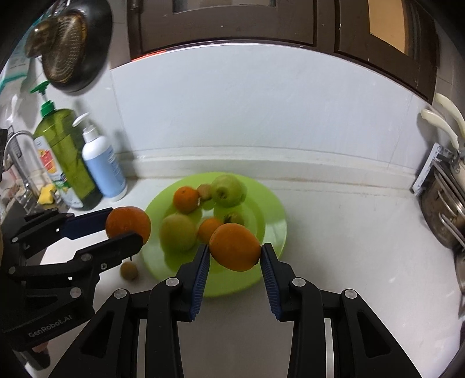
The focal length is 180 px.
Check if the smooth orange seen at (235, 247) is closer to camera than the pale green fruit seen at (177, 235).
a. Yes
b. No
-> a
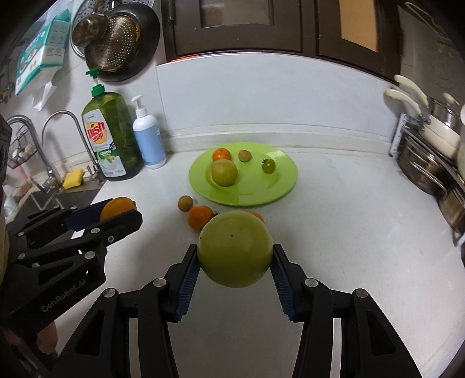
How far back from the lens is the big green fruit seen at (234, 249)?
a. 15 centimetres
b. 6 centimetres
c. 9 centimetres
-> c
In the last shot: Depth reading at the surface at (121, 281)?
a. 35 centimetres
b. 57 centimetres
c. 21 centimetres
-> c
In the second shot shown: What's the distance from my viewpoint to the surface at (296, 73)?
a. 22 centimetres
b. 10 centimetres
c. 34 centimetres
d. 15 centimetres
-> c
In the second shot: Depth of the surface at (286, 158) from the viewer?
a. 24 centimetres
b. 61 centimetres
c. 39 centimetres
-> c
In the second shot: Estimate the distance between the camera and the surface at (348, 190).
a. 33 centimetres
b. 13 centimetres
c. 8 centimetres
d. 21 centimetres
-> a
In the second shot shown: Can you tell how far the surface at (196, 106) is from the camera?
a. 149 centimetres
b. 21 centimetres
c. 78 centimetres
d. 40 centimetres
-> d
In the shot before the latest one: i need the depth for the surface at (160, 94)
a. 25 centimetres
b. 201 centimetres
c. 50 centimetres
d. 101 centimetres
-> a
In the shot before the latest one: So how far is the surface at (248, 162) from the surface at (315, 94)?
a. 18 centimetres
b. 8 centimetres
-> a
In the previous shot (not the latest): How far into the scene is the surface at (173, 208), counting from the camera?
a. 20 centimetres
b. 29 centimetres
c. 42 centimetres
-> b
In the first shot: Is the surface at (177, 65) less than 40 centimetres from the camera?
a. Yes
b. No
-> a
